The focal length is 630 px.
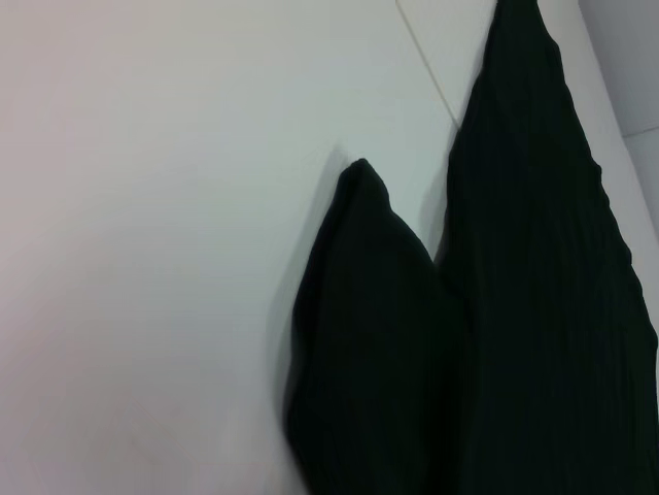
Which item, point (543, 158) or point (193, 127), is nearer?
point (193, 127)

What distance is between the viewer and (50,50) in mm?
143

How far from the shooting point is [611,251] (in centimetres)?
63.7

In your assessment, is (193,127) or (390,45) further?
(390,45)

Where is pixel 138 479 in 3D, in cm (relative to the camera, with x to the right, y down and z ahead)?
(-4.1, 5.1, 14.1)

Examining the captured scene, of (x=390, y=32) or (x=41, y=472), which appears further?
(x=390, y=32)

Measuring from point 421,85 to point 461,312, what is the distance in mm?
121

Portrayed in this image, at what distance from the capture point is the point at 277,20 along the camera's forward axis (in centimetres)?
22.4

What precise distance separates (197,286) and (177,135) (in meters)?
0.041

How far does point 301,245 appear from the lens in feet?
0.690

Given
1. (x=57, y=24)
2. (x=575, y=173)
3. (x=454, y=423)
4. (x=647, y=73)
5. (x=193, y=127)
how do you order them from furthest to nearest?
(x=647, y=73)
(x=575, y=173)
(x=454, y=423)
(x=193, y=127)
(x=57, y=24)

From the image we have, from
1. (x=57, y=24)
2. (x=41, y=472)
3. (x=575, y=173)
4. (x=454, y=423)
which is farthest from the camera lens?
(x=575, y=173)

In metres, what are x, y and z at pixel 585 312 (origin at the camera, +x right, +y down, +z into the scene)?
(0.217, 0.051, 0.524)

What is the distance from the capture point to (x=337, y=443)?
0.660 feet

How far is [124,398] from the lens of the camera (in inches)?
5.58

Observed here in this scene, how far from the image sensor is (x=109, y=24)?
0.159 metres

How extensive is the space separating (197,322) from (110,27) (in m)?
0.078

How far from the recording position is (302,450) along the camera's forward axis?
18.8cm

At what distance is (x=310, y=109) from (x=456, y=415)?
0.143 meters

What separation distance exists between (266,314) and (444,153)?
0.184 metres

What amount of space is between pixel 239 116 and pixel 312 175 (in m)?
0.039

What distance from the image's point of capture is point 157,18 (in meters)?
0.173

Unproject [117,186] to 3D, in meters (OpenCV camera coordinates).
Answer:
(-0.049, -0.016, 0.151)
